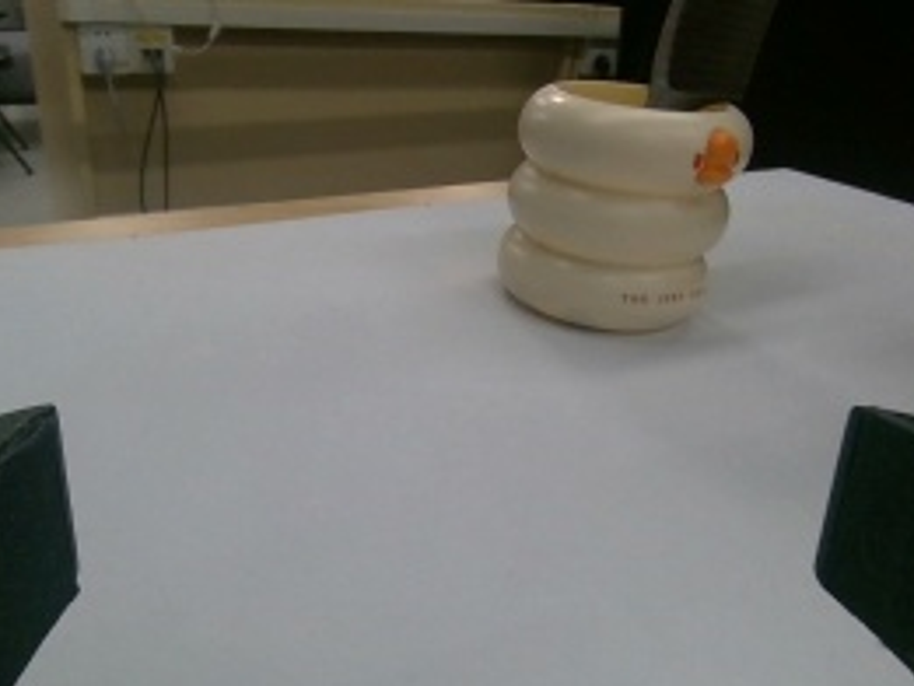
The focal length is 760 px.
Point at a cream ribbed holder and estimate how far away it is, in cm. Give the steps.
Position in the image: (618, 204)
Edges: (512, 182), (724, 231)
Apparent span = √((724 - 512)² + (231 - 182)²) = 218 px
Actual span ≈ 9.7 cm
Depth = focal length · actual span / apparent span = 760 · 9.7 / 218 = 33.8 cm
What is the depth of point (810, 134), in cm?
100.7
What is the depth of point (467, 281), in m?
0.40
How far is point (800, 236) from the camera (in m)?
0.51
